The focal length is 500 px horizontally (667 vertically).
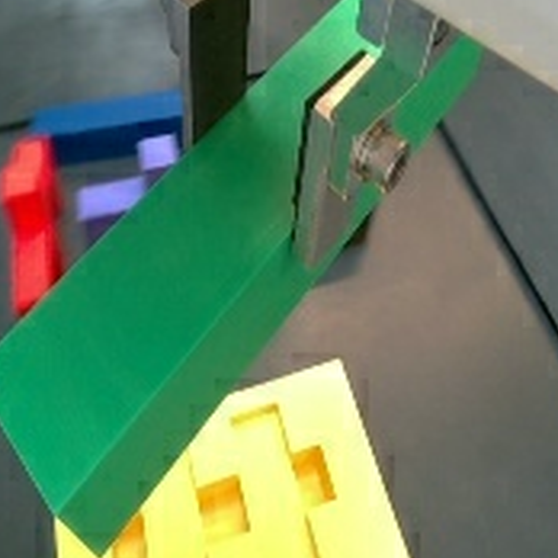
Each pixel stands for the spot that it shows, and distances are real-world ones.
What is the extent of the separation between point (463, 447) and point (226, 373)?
1.159 ft

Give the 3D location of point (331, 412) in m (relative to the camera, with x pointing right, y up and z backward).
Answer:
(0.040, -0.077, -0.391)

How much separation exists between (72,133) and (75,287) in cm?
45.7

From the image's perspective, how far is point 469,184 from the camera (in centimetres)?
59.6

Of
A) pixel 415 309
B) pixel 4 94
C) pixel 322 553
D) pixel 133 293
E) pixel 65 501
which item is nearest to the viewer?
pixel 65 501

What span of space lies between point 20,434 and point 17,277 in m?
0.331

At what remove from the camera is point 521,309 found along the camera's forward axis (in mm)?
519

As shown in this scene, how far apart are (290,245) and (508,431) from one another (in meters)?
0.379

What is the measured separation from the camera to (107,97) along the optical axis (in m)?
0.606

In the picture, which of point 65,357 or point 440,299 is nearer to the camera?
point 65,357

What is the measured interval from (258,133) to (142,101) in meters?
0.446

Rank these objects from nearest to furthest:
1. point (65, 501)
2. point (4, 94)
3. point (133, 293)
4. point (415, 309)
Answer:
point (65, 501) < point (133, 293) < point (415, 309) < point (4, 94)

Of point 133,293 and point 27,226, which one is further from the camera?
point 27,226

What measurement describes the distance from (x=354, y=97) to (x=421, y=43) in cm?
1.7

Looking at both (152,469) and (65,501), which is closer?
(65,501)

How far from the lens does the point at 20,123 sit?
1.909 ft

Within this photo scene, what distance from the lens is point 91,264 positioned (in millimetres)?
137

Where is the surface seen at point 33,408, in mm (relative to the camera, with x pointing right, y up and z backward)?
(-61, -24, -119)

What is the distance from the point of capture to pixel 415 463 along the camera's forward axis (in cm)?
43.6

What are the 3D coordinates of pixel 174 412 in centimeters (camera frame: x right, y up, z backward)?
(-2.9, -2.7, -13.6)

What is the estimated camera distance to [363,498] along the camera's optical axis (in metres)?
0.362

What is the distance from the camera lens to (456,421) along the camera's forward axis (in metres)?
0.456

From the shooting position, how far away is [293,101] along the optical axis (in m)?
0.169
